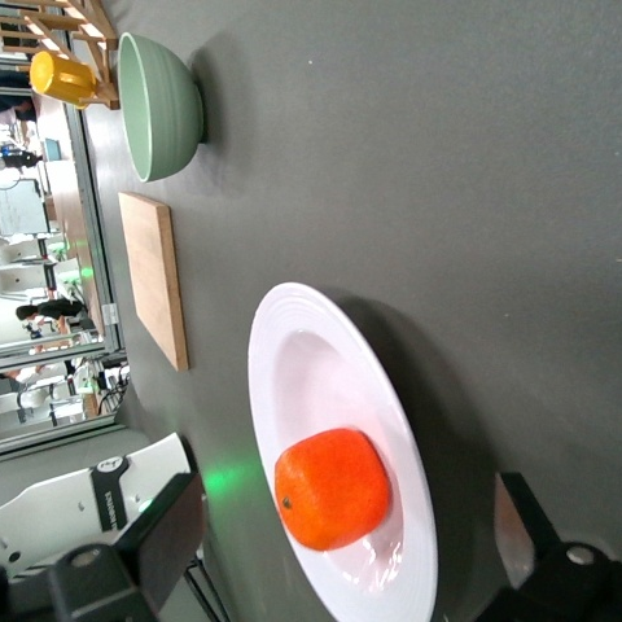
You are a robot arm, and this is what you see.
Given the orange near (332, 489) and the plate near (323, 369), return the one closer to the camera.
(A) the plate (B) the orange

(B) the orange

